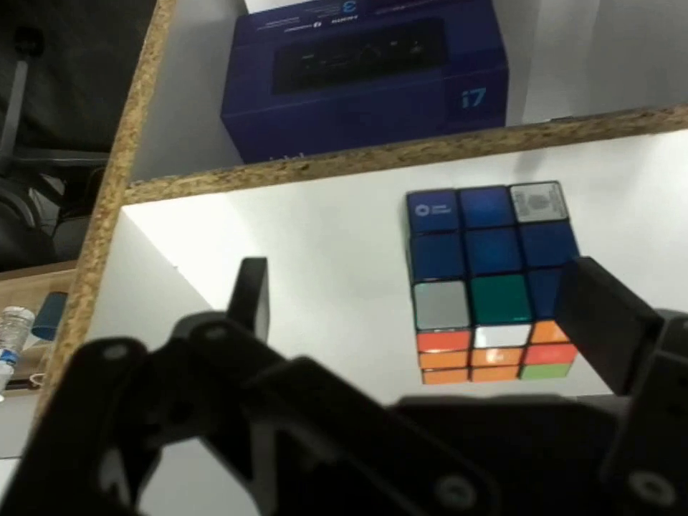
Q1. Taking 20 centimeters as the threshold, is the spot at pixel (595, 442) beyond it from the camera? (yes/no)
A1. No

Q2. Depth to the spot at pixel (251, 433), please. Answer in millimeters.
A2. Somewhere near 96 millimeters.

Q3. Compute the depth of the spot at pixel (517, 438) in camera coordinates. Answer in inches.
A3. I'd say 3 inches.

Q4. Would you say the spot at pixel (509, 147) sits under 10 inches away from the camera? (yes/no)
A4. Yes

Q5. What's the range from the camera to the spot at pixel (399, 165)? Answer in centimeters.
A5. 20 centimeters or so.

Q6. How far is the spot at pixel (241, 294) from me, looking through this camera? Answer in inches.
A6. Approximately 5 inches.

